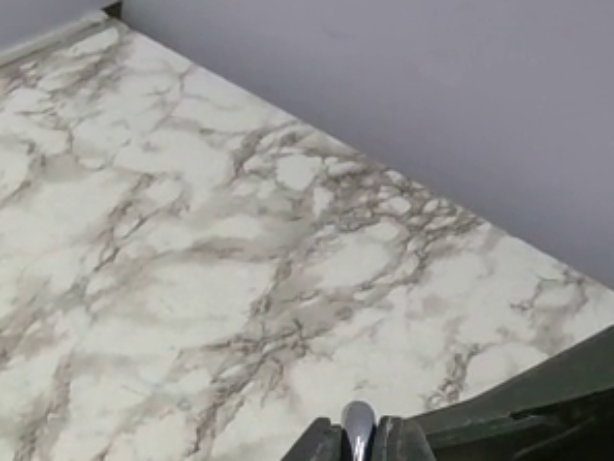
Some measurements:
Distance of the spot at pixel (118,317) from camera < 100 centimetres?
yes
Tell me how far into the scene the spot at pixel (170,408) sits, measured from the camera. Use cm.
Around 53.8 centimetres.
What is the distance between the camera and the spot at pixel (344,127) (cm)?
The camera is 85.6 centimetres from the spot at pixel (344,127).
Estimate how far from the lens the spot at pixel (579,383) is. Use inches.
The depth is 7.7 inches.
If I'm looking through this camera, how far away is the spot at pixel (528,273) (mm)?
It's 705 millimetres away.
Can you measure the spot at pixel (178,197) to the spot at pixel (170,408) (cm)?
Roughly 22.0 centimetres in a straight line.
